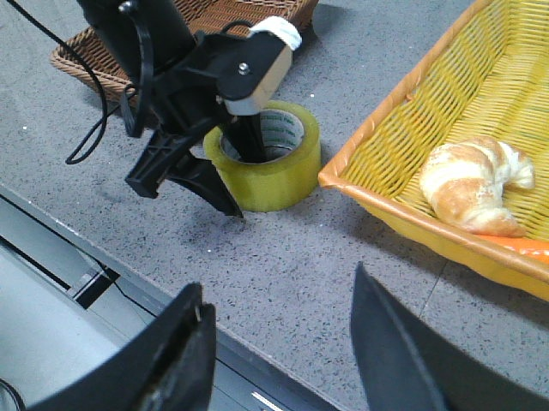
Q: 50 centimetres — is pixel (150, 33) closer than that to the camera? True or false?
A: True.
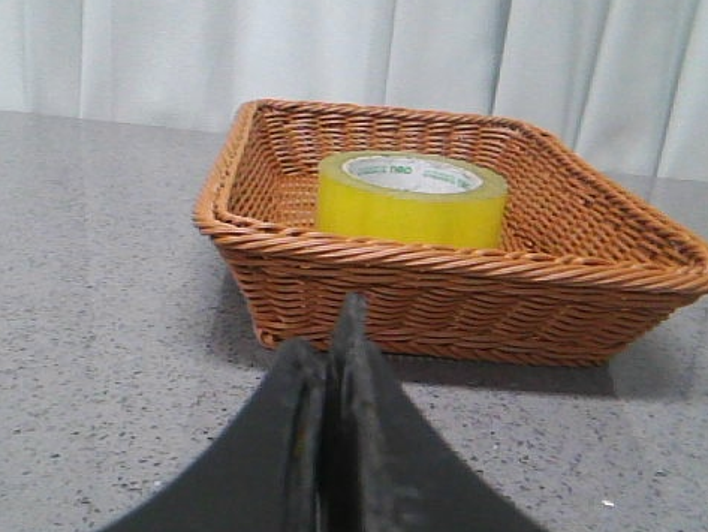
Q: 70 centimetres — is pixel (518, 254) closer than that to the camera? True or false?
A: True.
